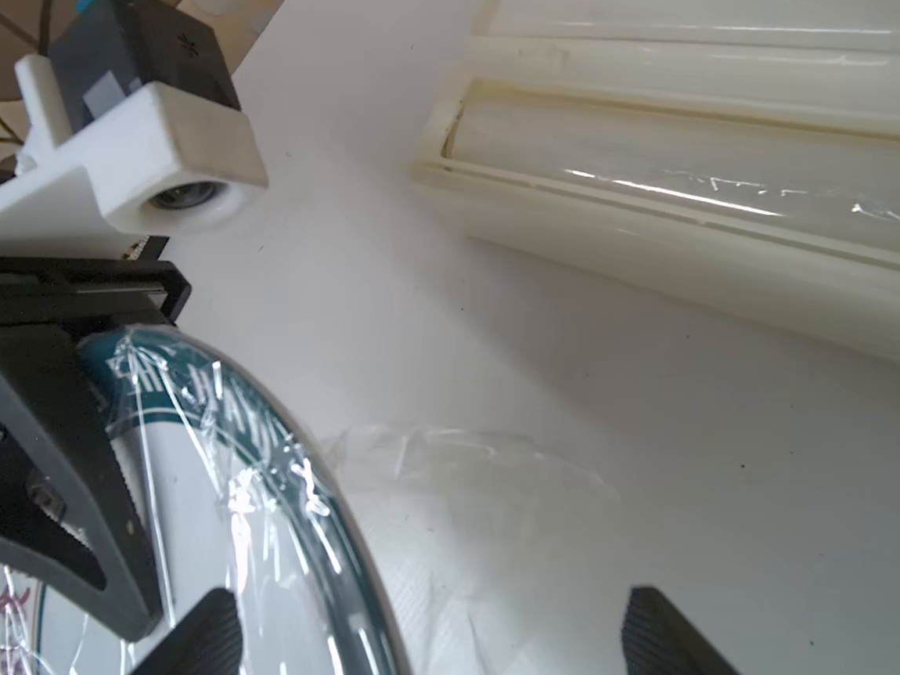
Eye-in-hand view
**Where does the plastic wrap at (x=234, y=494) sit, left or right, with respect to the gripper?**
Left

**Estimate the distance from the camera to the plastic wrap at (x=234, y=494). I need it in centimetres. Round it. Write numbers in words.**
Twelve centimetres

